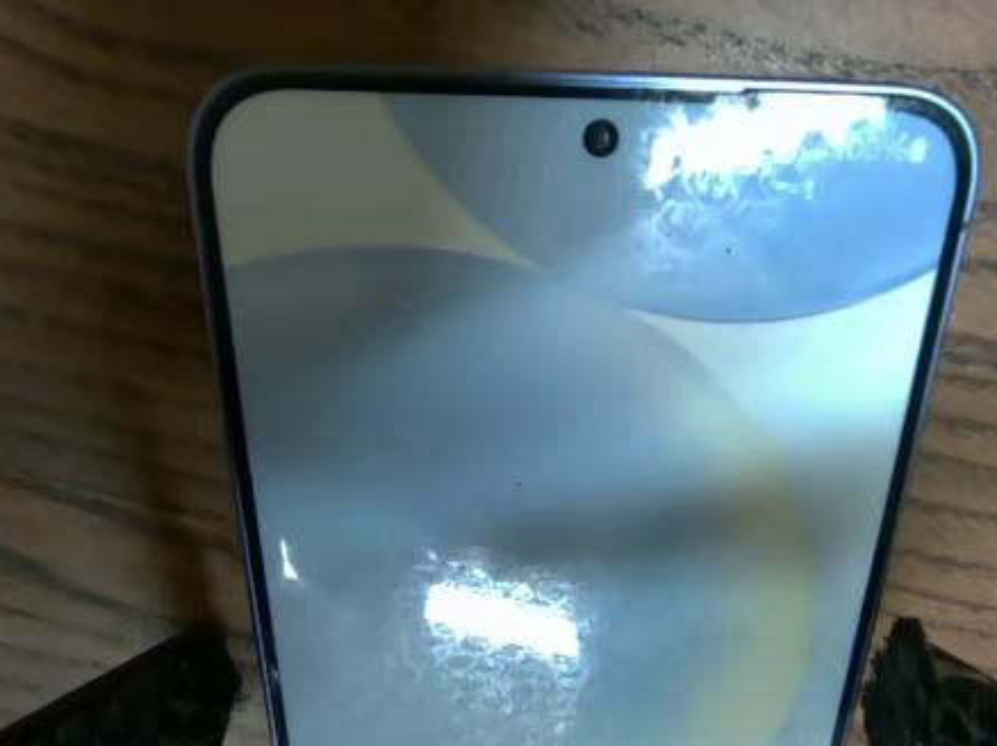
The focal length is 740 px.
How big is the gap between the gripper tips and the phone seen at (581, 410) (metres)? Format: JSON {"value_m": 0.037}
